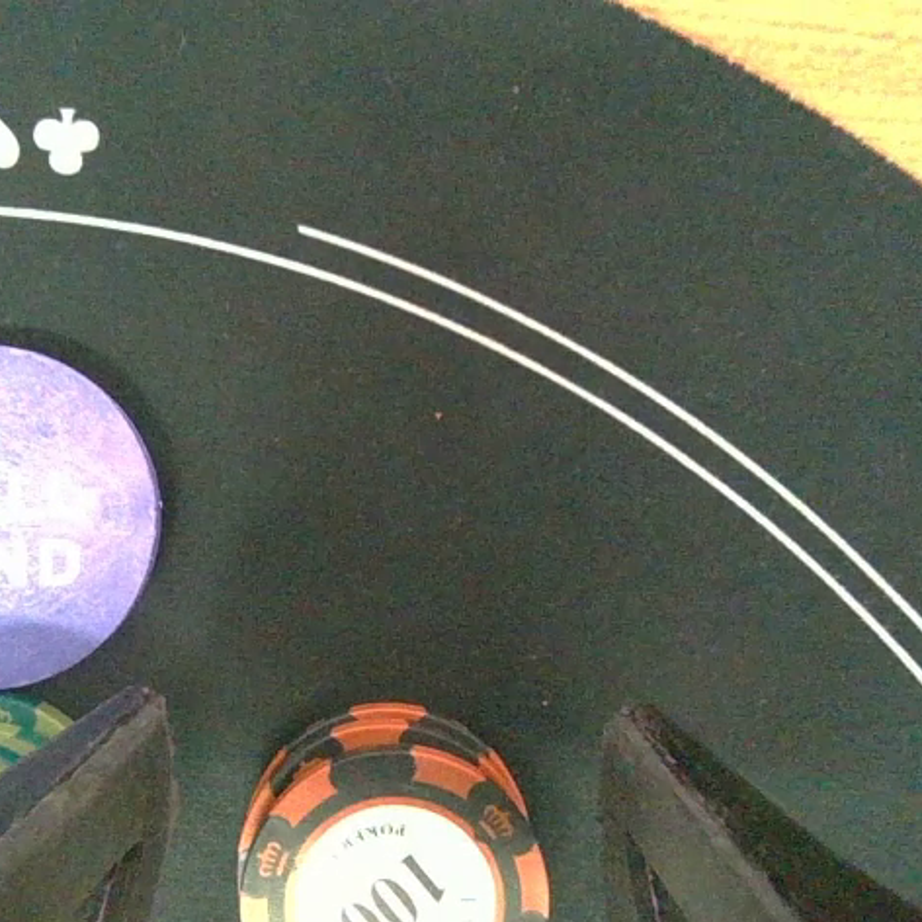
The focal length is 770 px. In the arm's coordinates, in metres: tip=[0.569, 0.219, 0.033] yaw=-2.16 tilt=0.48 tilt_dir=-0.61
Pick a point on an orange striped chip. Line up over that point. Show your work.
Orange striped chip: at (389, 842)
Spot straight below the gripper: (394, 728)
Offset right in the picture ≈ 0.000 m
Offset up in the picture ≈ -0.014 m
Picture right, in the arm's axes = (cos(yaw), sin(yaw)) = (cos(-2.16), sin(-2.16)) = (-0.556, -0.831)
Picture up, in the arm's axes = (-sin(yaw), cos(yaw)) = (0.831, -0.556)
Move = offset right * picture right + offset up * picture up = 0.000 * (-0.556, -0.831) + (-0.014) * (0.831, -0.556) = (-0.012, 0.008) m
Target = tip + move = (0.569, 0.219) + (-0.012, 0.008) = (0.557, 0.227) m
Distance to move = sqrt((-0.012)^2 + 0.008^2) = 0.014 m
Lined up to begin with (within 0.02 m)? 0.014 < 0.02, so yes
